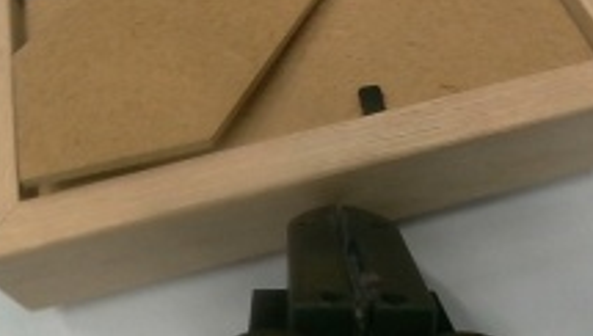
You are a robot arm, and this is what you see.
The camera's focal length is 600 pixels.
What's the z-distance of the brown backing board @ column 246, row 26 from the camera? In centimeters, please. 13.2 centimeters
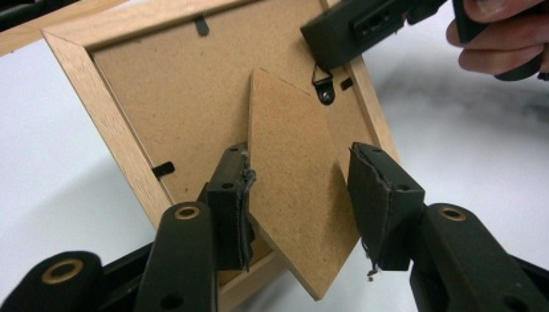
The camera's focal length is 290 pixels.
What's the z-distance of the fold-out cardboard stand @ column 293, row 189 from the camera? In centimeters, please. 8.1 centimeters
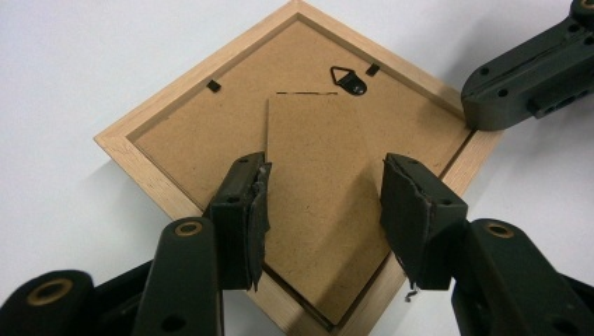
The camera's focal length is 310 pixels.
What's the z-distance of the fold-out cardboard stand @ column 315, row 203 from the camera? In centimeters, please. 9.5 centimeters
